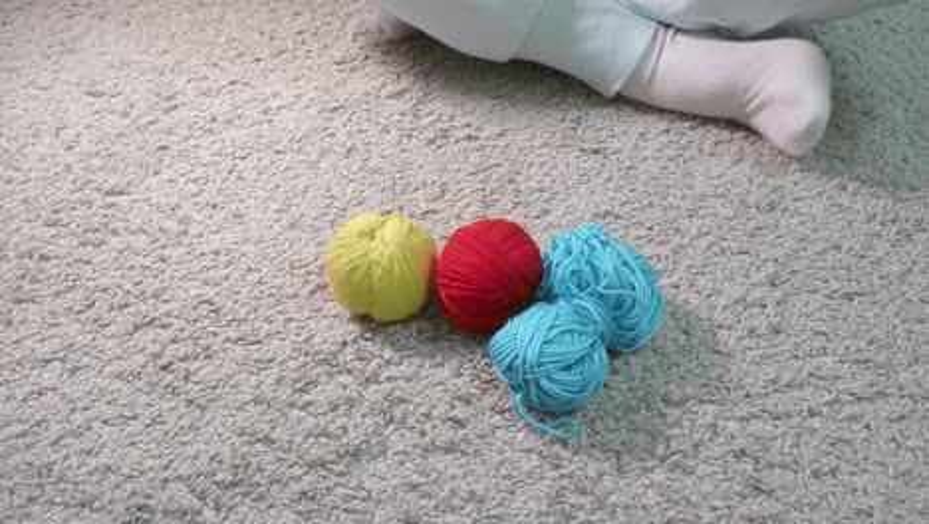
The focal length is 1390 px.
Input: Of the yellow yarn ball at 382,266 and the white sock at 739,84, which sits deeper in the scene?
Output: white sock
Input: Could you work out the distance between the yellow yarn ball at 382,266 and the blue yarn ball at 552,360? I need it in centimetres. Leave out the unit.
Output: 11.6
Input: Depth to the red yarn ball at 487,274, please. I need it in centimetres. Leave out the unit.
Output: 80.8
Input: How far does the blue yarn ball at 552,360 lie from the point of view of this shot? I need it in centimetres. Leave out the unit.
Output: 78.5
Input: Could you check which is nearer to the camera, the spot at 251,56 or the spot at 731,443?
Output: spot at 731,443
